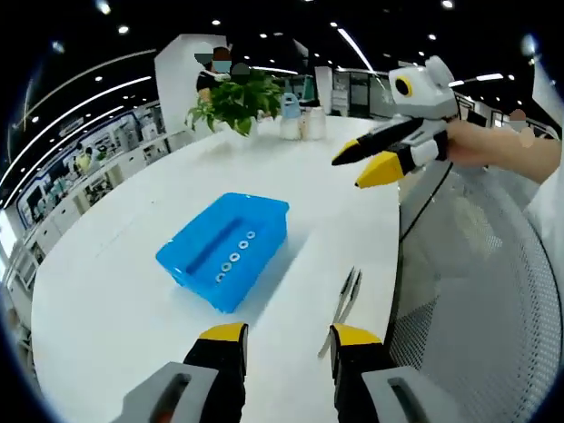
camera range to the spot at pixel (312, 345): 155 mm
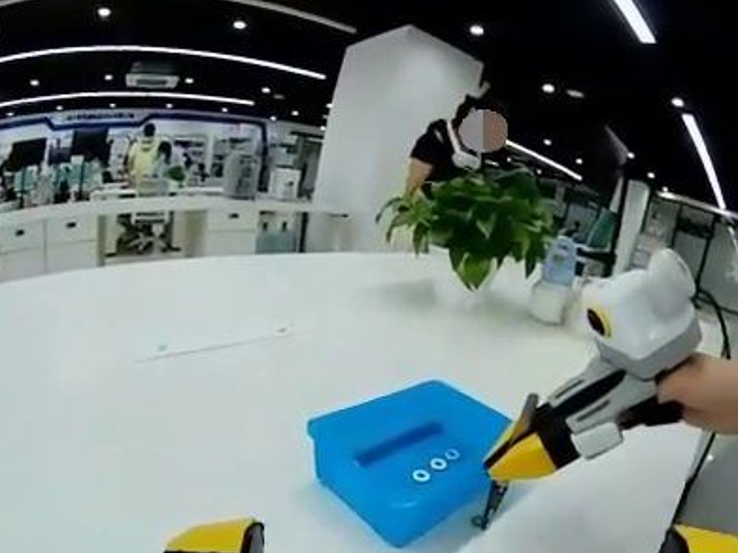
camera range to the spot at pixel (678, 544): 64 mm
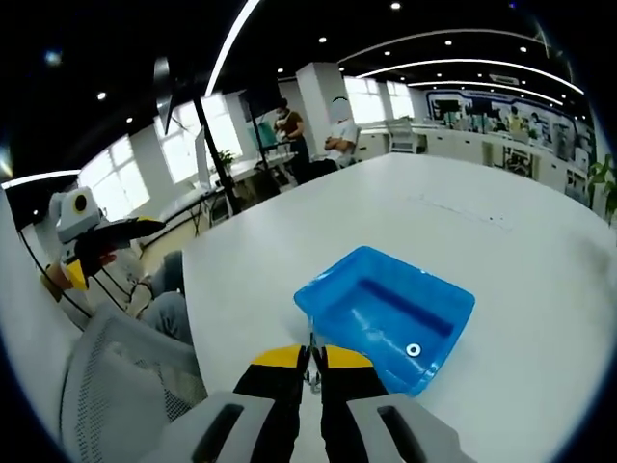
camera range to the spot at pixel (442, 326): 188 mm
